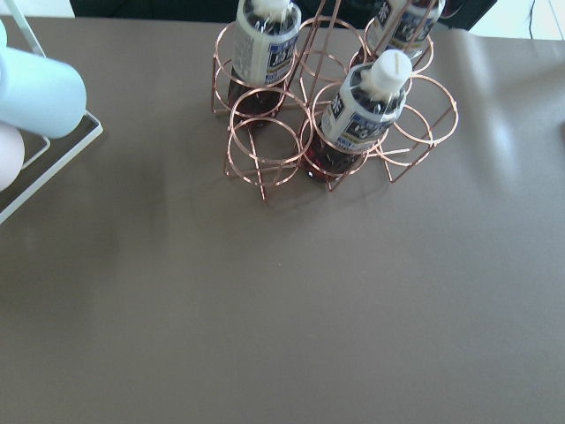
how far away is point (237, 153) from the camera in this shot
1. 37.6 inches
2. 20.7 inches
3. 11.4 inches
2.
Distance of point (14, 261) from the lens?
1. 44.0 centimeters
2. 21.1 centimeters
1.
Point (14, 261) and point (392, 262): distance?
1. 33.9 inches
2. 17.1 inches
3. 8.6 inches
2.
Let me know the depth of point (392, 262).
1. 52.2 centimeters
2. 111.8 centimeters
1.
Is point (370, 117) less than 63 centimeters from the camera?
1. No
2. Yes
2.
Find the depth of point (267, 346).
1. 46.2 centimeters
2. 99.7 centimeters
1.
